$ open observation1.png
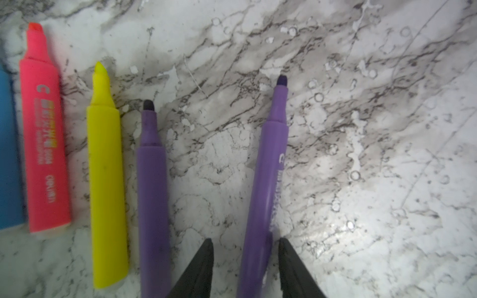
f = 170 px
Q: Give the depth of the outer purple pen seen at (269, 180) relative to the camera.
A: 8.6cm.
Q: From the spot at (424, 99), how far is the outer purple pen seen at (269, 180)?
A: 9.9cm.
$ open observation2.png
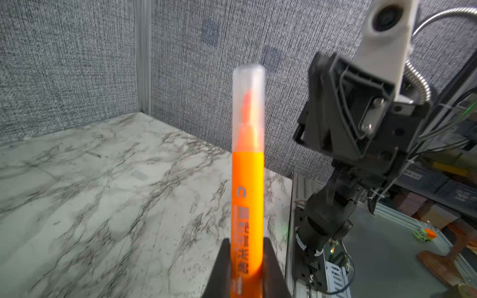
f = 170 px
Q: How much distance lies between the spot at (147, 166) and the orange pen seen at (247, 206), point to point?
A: 48.3cm.
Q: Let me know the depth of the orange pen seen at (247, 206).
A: 7.0cm.
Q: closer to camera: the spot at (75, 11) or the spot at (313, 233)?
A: The spot at (313, 233).
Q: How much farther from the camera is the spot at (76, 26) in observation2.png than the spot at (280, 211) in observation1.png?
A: 38.4cm.
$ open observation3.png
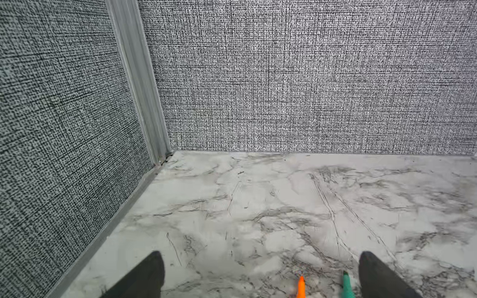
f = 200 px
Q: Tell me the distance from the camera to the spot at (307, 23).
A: 41.7cm.
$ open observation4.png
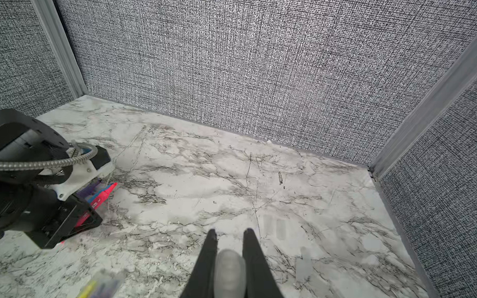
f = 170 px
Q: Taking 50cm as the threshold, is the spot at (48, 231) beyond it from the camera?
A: No.
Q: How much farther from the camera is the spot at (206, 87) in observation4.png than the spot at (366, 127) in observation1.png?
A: 51.6cm.
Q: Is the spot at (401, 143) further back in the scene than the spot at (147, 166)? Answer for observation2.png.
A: No.
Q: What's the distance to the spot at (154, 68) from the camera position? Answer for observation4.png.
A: 61.3cm.
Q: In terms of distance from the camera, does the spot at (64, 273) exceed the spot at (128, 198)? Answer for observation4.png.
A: No.
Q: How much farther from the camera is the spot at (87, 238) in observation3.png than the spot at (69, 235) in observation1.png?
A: 28.0cm.
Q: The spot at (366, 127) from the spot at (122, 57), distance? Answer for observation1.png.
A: 15.3cm.
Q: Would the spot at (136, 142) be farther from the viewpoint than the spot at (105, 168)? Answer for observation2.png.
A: Yes.
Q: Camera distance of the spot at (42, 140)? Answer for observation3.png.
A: 31.3cm.
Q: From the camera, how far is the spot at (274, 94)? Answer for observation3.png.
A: 49.3cm.
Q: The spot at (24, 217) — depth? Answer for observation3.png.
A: 29.5cm.
